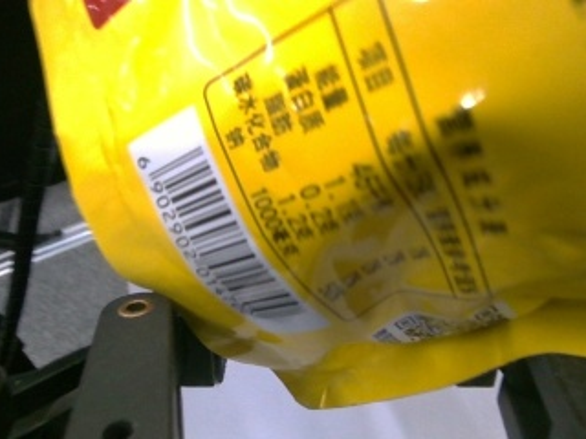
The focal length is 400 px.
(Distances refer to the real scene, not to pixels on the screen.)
Work out how far point 379,143 is from point 2,289. Answer: Best guess: 1314 millimetres.
Are the camera and point 2,289 separated by more than 710 millimetres? Answer: Yes
What's the spatial distance between point 50,321 and point 114,350? Answer: Somewhere around 1124 millimetres.
Let me know the depth of point 114,350. Answer: Its depth is about 62 millimetres.
Which is closer to the camera if you compare point 206,361 and point 50,321? Answer: Point 206,361.
Let me know the depth of point 8,247. Answer: About 1133 millimetres.
I need to know: is point 379,143 over 35 millimetres from the camera? Answer: Yes
